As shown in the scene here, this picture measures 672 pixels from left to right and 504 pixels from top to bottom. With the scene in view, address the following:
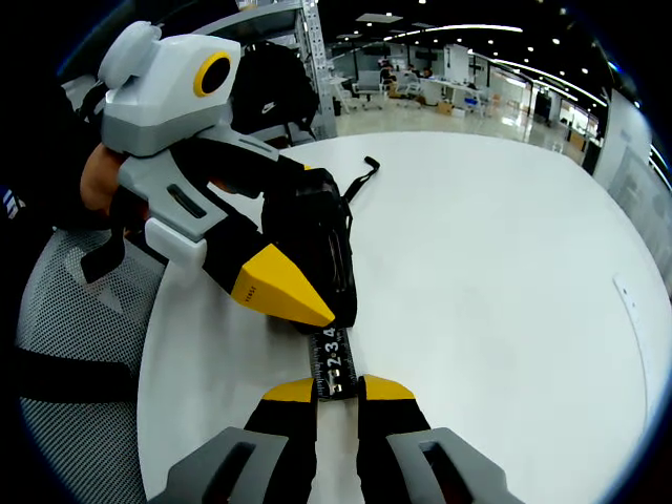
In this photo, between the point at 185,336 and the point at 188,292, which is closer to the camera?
the point at 185,336

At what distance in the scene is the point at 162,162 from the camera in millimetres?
86

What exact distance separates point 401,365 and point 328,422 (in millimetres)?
59

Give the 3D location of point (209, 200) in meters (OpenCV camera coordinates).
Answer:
(-0.068, -0.036, 0.099)

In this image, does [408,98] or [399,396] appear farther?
[408,98]

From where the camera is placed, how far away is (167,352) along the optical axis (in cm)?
14.8

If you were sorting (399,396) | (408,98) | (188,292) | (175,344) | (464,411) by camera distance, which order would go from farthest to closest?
(408,98), (188,292), (175,344), (464,411), (399,396)

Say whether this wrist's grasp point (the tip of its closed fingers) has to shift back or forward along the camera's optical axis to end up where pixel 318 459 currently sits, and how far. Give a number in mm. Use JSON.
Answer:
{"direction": "back", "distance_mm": 29}

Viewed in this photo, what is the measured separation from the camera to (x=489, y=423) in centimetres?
9.2

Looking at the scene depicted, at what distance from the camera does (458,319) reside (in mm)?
142

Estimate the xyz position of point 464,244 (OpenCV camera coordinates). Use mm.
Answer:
(118, -22, 183)

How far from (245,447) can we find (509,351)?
17.0cm

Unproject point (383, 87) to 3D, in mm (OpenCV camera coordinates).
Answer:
(898, -3576, 3272)

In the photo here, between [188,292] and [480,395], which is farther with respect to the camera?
[188,292]

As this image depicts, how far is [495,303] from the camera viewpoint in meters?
0.144

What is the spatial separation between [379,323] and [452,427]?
0.292ft

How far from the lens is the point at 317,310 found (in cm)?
10.8

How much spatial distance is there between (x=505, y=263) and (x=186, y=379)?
29.6cm

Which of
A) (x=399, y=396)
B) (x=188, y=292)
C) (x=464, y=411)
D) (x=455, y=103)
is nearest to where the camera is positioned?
(x=399, y=396)

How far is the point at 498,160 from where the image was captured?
294 millimetres

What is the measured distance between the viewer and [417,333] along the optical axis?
0.141 metres

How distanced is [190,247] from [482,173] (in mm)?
358

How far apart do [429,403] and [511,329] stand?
8.7cm

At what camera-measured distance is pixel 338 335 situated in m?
0.125

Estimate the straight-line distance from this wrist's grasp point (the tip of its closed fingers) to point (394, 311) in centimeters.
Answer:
5.5

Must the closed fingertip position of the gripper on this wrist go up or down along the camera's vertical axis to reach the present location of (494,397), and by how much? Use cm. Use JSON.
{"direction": "down", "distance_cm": 2.4}

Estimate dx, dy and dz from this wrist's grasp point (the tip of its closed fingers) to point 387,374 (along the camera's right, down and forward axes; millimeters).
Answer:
(27, 5, 1)
